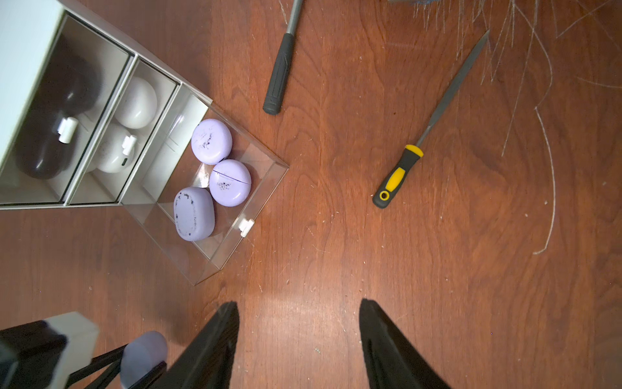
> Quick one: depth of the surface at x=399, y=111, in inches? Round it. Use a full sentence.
Looking through the camera, the surface at x=399, y=111 is about 8 in away.
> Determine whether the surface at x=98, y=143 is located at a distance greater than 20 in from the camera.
Nope
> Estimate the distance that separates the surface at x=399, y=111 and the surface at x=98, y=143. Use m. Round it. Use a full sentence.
The straight-line distance between the surface at x=399, y=111 and the surface at x=98, y=143 is 0.28 m.
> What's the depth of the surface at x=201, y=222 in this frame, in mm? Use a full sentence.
The surface at x=201, y=222 appears at a camera distance of 245 mm.
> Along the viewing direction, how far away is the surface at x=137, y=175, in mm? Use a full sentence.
The depth of the surface at x=137, y=175 is 255 mm.
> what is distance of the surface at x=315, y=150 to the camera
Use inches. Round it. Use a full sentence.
In this image, the depth of the surface at x=315, y=150 is roughly 9 in.
